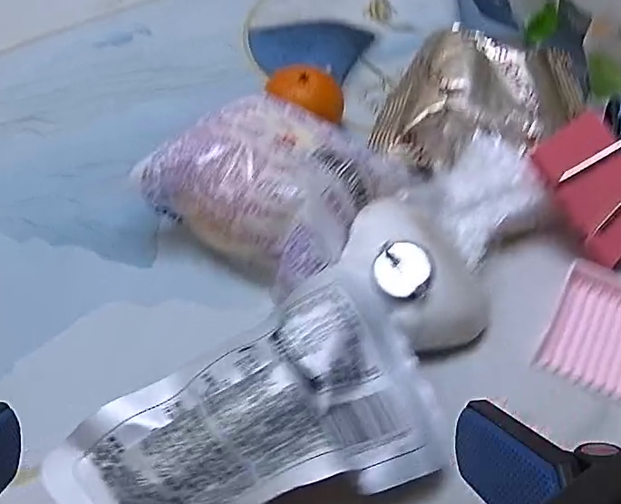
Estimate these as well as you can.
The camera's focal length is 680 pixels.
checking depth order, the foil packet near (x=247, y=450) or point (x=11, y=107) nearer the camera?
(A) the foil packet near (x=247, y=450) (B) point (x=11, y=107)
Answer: A
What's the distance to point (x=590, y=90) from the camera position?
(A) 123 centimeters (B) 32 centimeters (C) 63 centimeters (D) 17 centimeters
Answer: B
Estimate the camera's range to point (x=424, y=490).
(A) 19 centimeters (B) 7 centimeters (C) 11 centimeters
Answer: A
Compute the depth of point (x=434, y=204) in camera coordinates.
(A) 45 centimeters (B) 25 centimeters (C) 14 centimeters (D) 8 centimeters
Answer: B
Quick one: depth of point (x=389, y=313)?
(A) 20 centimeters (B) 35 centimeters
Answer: A
